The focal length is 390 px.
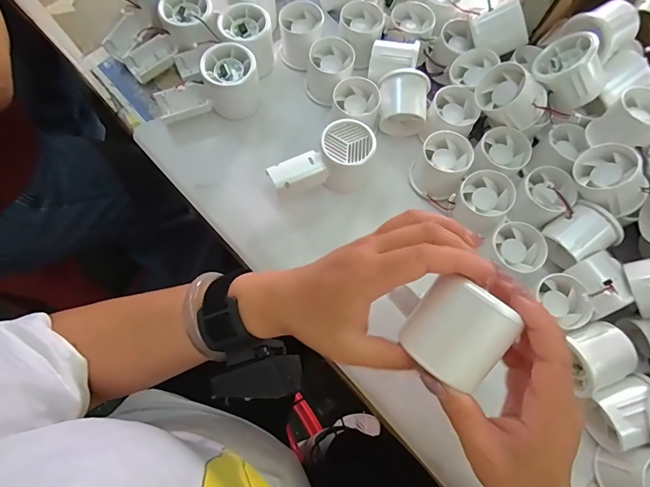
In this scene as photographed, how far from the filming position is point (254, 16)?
1.454 feet

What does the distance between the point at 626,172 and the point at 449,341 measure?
264 millimetres

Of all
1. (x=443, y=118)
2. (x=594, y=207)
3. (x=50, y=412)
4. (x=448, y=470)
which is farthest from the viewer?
(x=443, y=118)

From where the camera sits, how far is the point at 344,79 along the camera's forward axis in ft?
1.400

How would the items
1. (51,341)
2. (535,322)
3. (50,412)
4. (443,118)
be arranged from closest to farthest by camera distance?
(535,322), (50,412), (51,341), (443,118)

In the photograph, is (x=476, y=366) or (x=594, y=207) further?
(x=594, y=207)

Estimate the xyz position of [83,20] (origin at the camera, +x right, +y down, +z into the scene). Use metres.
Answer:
(-0.302, -0.278, 0.488)

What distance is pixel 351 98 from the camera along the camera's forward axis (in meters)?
0.428

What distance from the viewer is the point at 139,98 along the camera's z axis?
1.510 ft

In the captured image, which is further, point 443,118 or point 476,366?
point 443,118

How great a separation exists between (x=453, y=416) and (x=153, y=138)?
40.9 cm

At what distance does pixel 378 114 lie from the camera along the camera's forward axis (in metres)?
0.430

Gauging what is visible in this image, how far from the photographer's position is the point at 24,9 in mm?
491

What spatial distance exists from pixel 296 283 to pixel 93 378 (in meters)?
0.184

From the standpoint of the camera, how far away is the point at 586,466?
0.354 metres

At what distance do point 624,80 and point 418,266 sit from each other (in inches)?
13.93

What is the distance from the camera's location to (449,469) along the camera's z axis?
0.342 m

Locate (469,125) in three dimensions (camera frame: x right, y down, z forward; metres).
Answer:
(0.154, -0.126, 0.416)

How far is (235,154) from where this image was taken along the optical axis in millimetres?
436

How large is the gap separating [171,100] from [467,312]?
0.381m

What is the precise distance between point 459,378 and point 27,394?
0.877 feet

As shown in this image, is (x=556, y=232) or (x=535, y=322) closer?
(x=535, y=322)

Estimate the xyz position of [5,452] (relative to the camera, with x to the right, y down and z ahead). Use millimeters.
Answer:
(-161, 106, 198)
